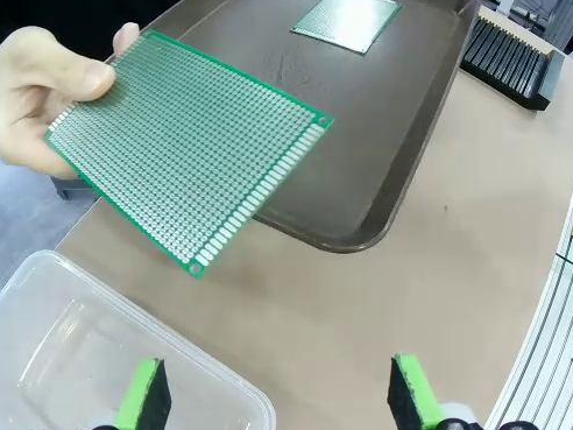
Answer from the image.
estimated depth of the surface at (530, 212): 56.5 cm.
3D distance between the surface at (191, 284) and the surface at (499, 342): 39.9 cm.
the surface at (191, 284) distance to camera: 50.1 cm.
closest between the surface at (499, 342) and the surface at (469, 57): The surface at (499, 342).
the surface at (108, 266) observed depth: 50.8 cm.
